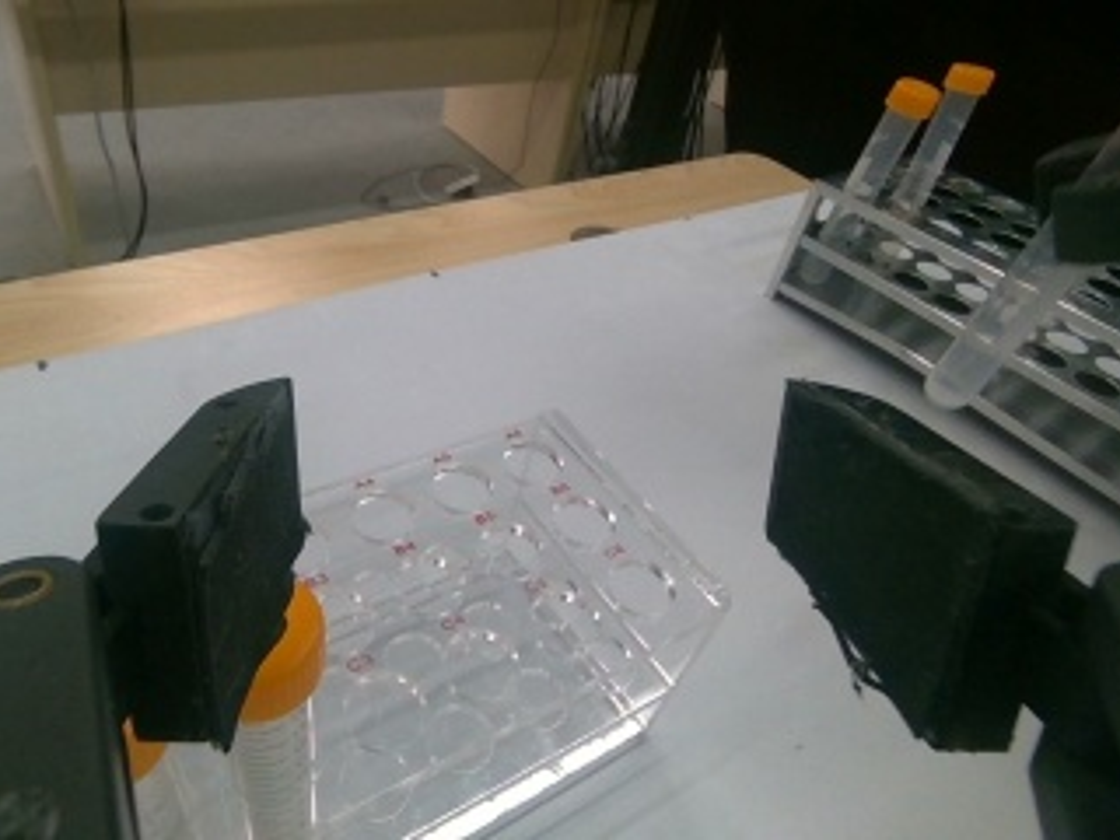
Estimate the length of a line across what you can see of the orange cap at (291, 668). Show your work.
Physical span ~ 1.8 cm
Endpoints: (269, 719), (319, 607)
Span in the image = sqrt((319 - 269)**2 + (719 - 607)**2) = 123 px
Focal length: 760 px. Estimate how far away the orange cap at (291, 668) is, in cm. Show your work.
Depth = focal length * physical span / span in the image = 760 * 1.8 / 123 = 11.1 cm
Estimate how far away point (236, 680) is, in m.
0.076
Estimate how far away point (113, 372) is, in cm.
32.9
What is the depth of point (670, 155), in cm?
153.5
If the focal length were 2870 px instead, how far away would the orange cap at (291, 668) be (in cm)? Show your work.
Depth = focal length * physical span / span in the image = 2870 * 1.8 / 123 = 42.0 cm
